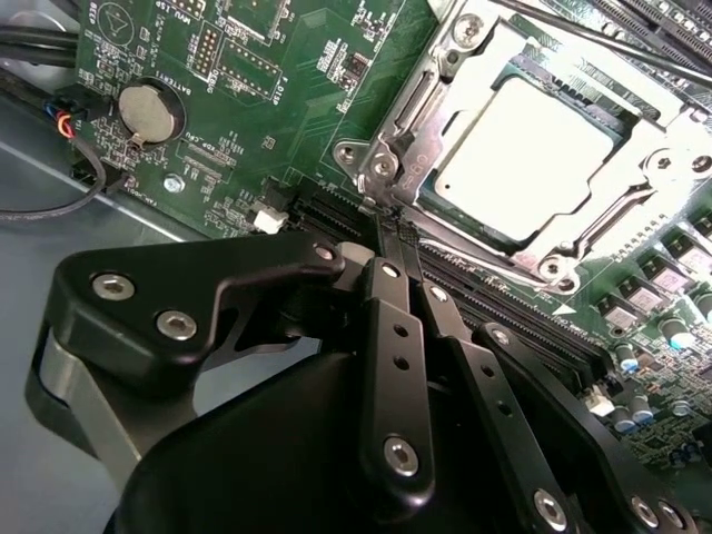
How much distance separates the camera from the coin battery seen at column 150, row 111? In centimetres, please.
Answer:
14.8 cm
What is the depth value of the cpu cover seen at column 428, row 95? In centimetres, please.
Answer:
13.0 cm
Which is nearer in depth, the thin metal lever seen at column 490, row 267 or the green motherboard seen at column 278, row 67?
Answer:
The green motherboard
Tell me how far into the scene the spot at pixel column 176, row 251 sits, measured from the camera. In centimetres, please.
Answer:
8.6 cm
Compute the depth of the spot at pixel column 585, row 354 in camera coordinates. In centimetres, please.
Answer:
17.5 cm
